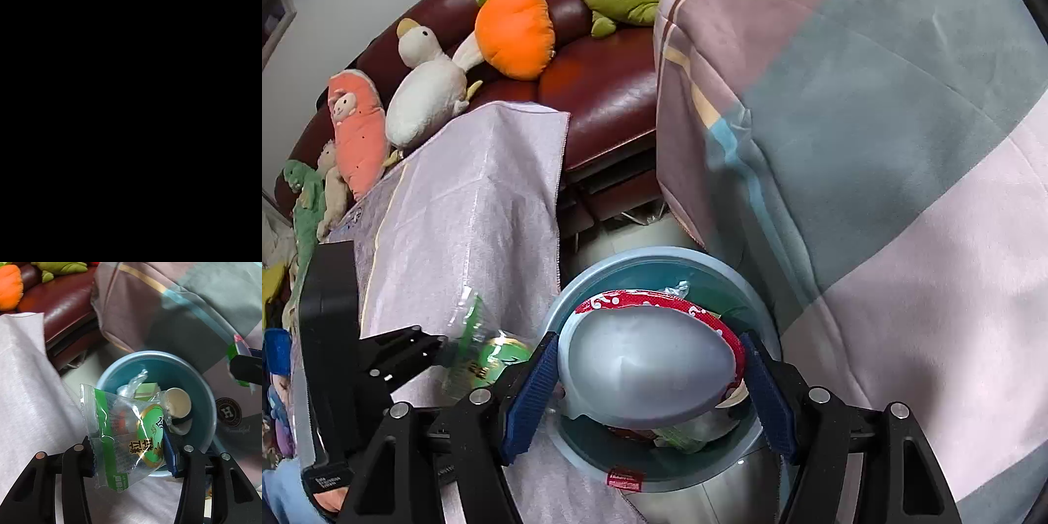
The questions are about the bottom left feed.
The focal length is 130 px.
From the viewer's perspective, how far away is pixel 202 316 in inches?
6.20

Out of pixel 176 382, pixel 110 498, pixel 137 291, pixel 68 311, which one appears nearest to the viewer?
pixel 110 498

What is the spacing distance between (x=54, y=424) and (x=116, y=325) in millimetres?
279

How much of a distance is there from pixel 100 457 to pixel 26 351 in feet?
0.85

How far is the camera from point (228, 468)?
50 millimetres

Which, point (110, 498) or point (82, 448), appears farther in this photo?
point (110, 498)

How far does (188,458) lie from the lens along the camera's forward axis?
0.215 feet

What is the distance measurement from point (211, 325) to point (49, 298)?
558 millimetres

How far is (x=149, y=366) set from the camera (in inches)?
11.13

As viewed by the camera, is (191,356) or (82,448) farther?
(191,356)

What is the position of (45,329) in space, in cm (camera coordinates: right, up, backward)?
(-28.6, 20.9, -33.4)

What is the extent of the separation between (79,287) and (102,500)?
0.63m

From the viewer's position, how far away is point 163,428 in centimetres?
9.5

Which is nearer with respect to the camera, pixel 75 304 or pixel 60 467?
pixel 60 467

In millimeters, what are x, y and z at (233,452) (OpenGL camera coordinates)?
(286, -169, -256)

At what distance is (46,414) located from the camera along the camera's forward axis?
5.46 inches

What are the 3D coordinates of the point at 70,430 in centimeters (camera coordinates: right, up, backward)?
(-8.5, -5.3, -16.7)

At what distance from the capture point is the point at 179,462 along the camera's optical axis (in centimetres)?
6.6

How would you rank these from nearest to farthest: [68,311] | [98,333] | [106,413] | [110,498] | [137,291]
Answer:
1. [106,413]
2. [110,498]
3. [137,291]
4. [68,311]
5. [98,333]

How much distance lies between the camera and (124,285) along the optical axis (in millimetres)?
222

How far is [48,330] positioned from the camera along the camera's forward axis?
34.1cm

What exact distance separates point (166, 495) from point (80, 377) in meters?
0.67
